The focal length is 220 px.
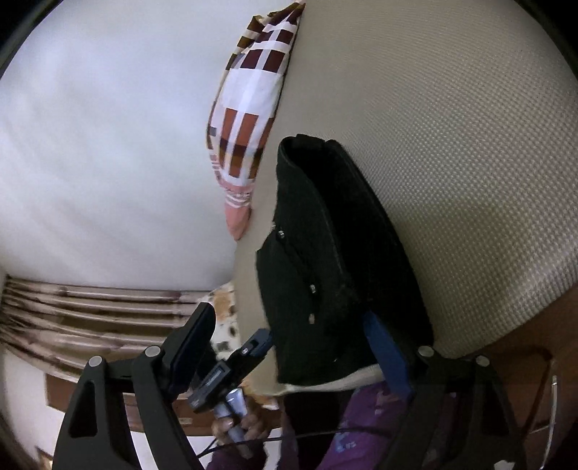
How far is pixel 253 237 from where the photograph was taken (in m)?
0.546

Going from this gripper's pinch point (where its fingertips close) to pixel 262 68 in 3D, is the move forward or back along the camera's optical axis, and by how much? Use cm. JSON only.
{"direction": "forward", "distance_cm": 16.3}

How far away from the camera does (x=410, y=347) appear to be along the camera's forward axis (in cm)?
7.0

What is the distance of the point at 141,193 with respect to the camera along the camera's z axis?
66.2 cm

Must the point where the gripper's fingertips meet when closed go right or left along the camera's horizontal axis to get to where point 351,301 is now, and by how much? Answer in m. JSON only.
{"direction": "right", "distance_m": 0.030}

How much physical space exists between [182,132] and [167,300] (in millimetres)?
982

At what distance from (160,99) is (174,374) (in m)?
0.655

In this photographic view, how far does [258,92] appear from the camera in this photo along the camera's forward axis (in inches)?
12.71

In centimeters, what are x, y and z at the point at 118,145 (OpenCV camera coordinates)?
(-53.1, -31.0, 49.3)

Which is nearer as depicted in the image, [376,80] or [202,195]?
[376,80]

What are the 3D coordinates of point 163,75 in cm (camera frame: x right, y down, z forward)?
(-32.5, -43.9, 38.2)

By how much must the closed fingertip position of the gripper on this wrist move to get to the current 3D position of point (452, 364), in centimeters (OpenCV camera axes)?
(6.1, 0.9, -7.2)

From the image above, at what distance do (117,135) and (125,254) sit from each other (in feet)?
2.086

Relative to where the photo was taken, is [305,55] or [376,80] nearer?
[376,80]

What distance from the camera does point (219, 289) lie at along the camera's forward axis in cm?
97.5

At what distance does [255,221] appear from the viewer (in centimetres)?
52.2

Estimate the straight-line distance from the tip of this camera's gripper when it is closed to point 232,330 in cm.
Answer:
76.0

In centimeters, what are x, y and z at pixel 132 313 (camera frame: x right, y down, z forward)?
(-93.5, 41.2, 105.0)

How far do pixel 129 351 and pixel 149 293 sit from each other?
1.438 feet

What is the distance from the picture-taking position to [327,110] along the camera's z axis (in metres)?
0.192

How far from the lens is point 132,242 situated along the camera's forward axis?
2.762 ft

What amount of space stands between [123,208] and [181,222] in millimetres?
259

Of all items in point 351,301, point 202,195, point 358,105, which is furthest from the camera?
point 202,195

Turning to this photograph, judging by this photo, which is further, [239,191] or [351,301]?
[239,191]

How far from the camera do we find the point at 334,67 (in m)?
0.168

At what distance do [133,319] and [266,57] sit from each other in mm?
1408

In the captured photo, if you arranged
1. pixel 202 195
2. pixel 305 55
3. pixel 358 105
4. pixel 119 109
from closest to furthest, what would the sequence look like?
pixel 358 105
pixel 305 55
pixel 119 109
pixel 202 195
